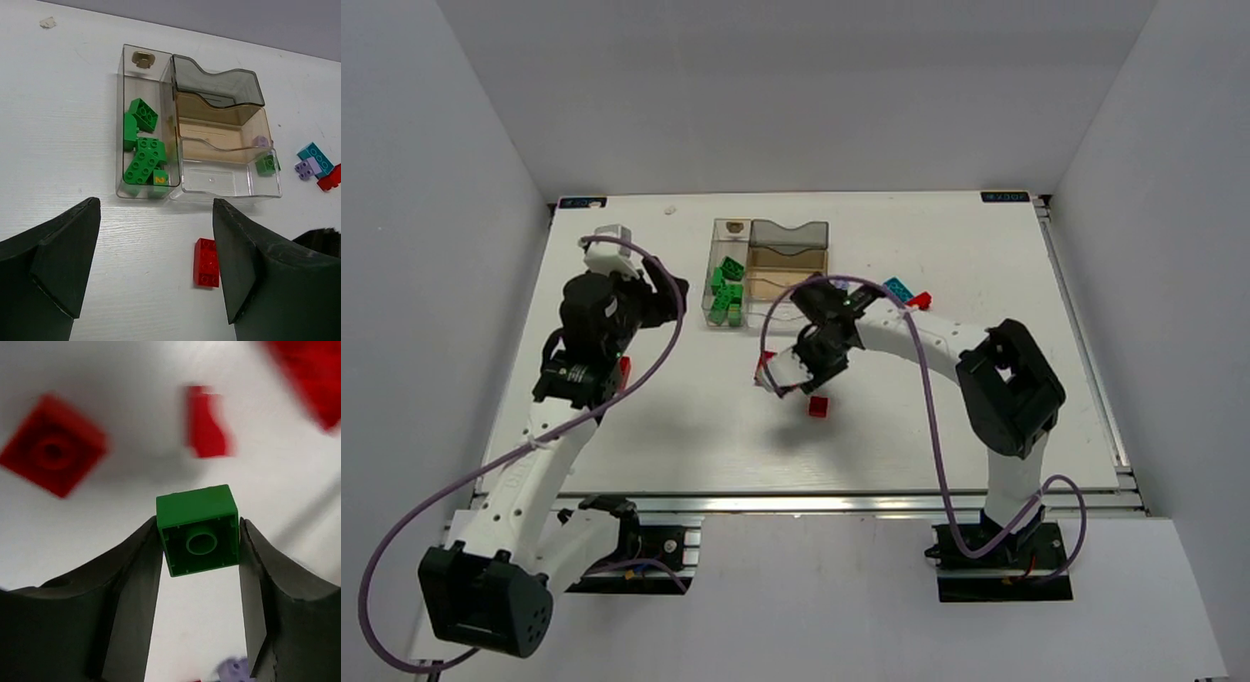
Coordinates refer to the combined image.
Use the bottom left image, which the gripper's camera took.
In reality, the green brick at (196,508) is 3.3 cm wide.
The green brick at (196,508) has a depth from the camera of 13.4 cm.
